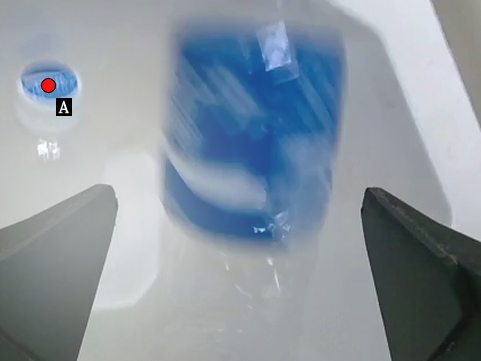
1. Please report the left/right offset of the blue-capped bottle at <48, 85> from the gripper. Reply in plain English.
The side offset from the fingertips to the blue-capped bottle at <48, 85> works out to 0.172 metres to the left.
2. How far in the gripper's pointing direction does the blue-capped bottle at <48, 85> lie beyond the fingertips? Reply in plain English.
The along-axis distance from the fingertips to the blue-capped bottle at <48, 85> works out to 0.199 metres.
